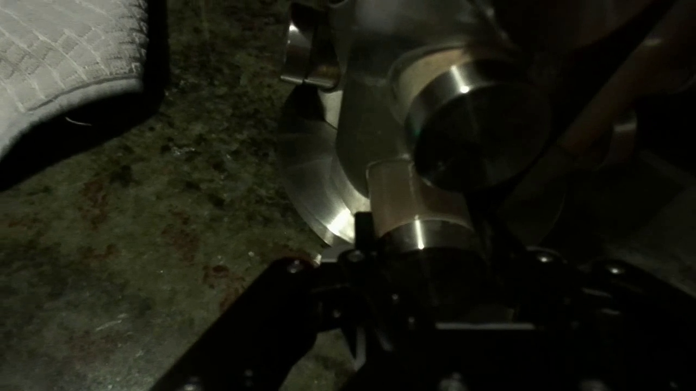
Find the distance between the holder at (x=321, y=179) and the camera.
A. 9.0in B. 18.6in
A

How far is the holder at (x=321, y=179) to the spot at (x=98, y=365)?
A. 9.7in B. 5.6in
B

the depth at the spot at (x=240, y=230)?
A. 9.5in B. 17.7in
A

Can you tell how far the spot at (x=44, y=178) is from the camera?
A. 5.5in B. 9.6in
B

How far does the spot at (x=98, y=365) lie from the point of view of this shot?
A. 4.5in B. 7.5in
B

Report the depth value at the spot at (x=201, y=309).
A. 8.4in B. 4.3in
A

How far away does the spot at (x=198, y=234) sit from the point where this was shot?
A. 9.3in B. 45.8in C. 26.9in D. 15.8in
A

Would you say the spot at (x=294, y=239) sits under 20in away from the camera?
A. No B. Yes
B

